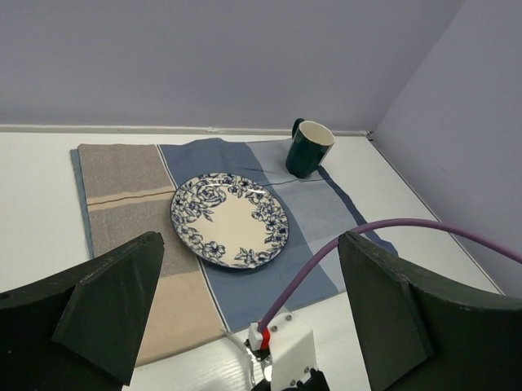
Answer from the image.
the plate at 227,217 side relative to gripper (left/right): Left.
